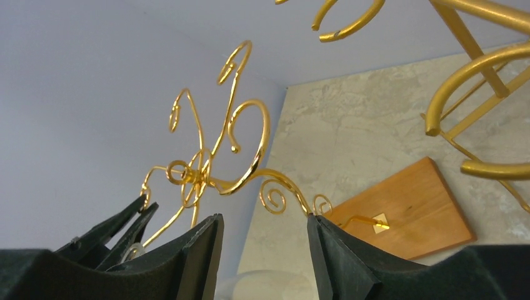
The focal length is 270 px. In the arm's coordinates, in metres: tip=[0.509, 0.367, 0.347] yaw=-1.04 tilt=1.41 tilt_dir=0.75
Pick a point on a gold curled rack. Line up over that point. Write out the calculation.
Gold curled rack: at (192, 175)
Where the gripper would land: (487, 271)
Gap right in the image ≈ -0.110 m
Gap up in the image ≈ 0.071 m
Image right, in the arm's axes = (cos(yaw), sin(yaw)) = (cos(-1.04), sin(-1.04)) = (0.506, -0.862)
Image up, in the arm's axes = (-sin(yaw), cos(yaw)) = (0.862, 0.506)
Move = gap right * image right + gap up * image up = -0.110 * (0.506, -0.862) + 0.071 * (0.862, 0.506) = (0.006, 0.131) m
Goal = tip + move = (0.509, 0.367) + (0.006, 0.131) = (0.515, 0.498) m
Length of the move = sqrt(0.006^2 + 0.131^2) = 0.131 m
Lined up before the move (within 0.02 m)? 0.131 >= 0.02, so no
